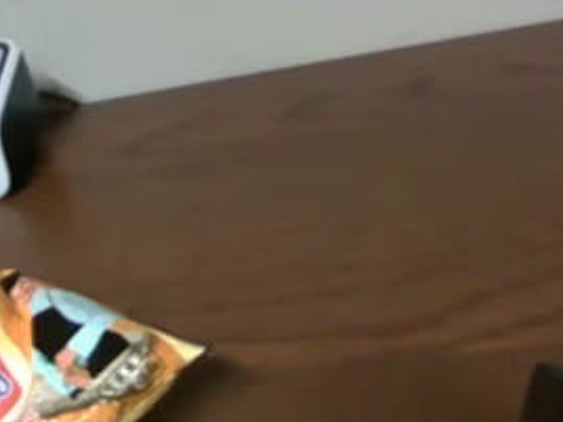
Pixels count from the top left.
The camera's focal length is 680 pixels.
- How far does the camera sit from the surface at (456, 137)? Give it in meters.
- 0.456 meters
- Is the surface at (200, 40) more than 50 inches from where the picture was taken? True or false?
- false
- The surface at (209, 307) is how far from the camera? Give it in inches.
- 14.0 inches
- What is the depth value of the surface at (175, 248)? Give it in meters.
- 0.401 meters
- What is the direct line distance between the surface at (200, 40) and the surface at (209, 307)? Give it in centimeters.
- 30.2 centimeters
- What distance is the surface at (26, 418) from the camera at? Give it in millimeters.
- 252 millimeters
